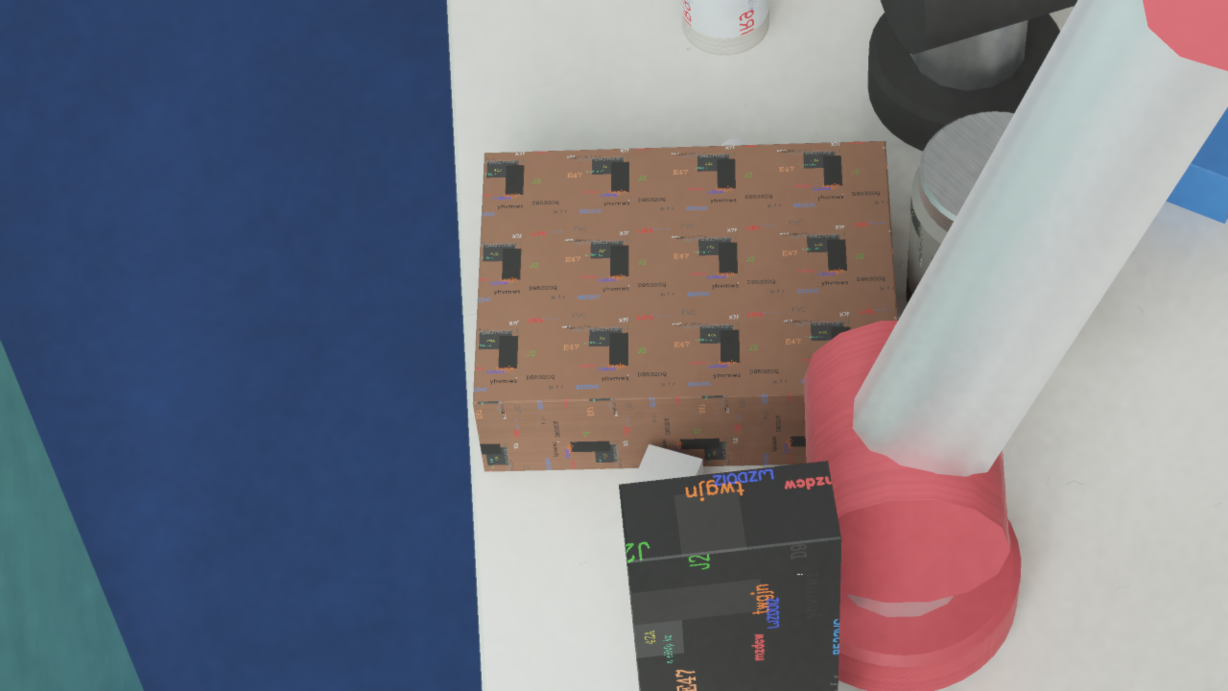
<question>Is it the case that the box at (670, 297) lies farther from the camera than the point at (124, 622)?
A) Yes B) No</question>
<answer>B</answer>
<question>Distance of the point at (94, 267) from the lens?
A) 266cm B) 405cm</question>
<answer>A</answer>
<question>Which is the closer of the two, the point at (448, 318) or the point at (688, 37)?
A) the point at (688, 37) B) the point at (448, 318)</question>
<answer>A</answer>
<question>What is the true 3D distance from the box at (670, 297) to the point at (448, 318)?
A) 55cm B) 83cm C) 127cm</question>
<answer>C</answer>
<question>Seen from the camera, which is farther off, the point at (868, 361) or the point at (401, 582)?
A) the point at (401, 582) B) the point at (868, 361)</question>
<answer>A</answer>
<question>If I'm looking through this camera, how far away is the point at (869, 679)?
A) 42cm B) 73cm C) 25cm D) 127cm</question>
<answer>D</answer>
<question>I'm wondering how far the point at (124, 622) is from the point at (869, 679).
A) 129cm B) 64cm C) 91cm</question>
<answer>A</answer>
